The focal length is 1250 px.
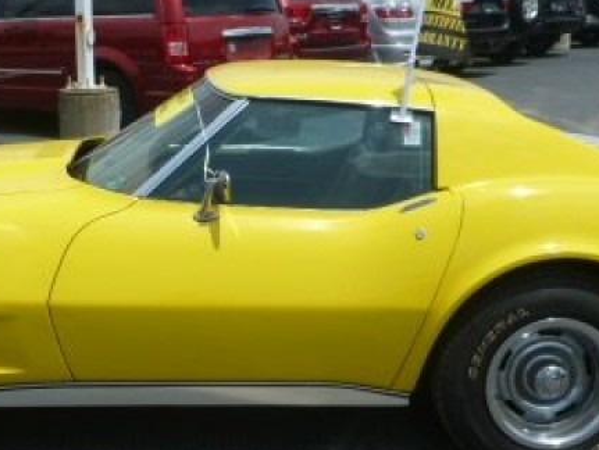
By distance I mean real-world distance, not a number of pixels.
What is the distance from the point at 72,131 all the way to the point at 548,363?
7.35m

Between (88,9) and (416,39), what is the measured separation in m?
6.81

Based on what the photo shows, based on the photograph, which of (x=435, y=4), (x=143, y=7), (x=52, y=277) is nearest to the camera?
(x=52, y=277)

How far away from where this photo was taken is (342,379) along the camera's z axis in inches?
165

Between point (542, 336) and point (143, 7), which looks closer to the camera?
point (542, 336)

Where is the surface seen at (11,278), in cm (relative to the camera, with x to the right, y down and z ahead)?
(-93, 17, 398)

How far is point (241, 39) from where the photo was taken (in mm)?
11734

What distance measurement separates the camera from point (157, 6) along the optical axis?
11.5 meters

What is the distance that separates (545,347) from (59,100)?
787 centimetres

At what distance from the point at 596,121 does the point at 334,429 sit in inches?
399

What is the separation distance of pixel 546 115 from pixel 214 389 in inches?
449

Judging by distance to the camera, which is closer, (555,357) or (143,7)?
(555,357)

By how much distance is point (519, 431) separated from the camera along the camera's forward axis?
4292 mm

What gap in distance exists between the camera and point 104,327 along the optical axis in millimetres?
4018

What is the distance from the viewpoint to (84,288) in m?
4.00

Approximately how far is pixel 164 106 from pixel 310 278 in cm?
136

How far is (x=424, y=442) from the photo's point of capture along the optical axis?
462 cm

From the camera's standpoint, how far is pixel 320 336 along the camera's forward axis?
162 inches

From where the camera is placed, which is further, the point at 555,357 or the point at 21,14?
the point at 21,14

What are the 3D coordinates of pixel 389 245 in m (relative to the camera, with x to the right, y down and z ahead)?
(0.30, 0.07, 4.16)

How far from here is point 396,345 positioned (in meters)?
4.16

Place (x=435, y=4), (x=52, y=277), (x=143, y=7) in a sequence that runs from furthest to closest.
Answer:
(x=143, y=7) → (x=435, y=4) → (x=52, y=277)

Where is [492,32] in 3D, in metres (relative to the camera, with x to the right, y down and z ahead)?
(3.21, -3.22, 21.36)
